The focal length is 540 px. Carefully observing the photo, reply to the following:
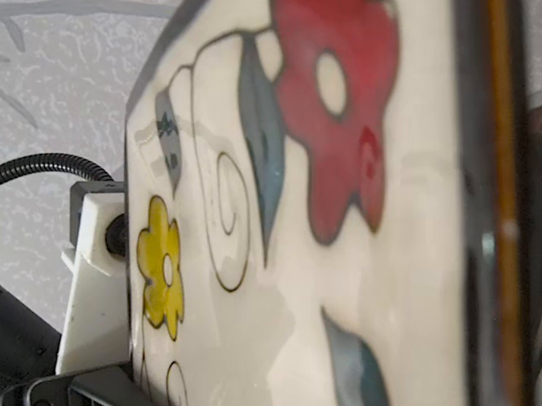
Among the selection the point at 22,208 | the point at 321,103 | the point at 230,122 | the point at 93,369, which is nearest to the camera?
the point at 321,103

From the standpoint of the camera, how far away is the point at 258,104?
0.097 metres

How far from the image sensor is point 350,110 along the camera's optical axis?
6.7cm

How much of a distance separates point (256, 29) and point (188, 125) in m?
0.062

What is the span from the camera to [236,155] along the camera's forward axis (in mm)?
120

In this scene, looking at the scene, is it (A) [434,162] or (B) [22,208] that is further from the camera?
(B) [22,208]

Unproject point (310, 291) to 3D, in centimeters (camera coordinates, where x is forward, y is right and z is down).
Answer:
(9.1, 0.7, 1.4)

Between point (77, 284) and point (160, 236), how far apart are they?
0.061 meters

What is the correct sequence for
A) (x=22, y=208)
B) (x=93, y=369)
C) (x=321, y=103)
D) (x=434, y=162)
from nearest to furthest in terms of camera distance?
(x=434, y=162) < (x=321, y=103) < (x=93, y=369) < (x=22, y=208)

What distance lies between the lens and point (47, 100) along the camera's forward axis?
2.426ft

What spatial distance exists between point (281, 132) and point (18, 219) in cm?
70.6

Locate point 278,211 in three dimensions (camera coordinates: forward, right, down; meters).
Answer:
(0.101, 0.002, 0.002)

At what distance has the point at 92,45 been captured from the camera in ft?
2.473

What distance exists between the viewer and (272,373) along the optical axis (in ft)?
0.377

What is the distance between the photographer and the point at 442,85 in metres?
0.051

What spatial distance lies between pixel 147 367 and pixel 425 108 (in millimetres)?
194

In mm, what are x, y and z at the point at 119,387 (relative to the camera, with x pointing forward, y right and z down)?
(225, -60, 71)

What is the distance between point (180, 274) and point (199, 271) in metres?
0.024

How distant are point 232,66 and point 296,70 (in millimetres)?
29

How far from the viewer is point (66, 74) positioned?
29.33 inches

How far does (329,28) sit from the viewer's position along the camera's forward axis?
0.068 meters

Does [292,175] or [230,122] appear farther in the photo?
[230,122]

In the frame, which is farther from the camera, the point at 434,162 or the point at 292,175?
the point at 292,175
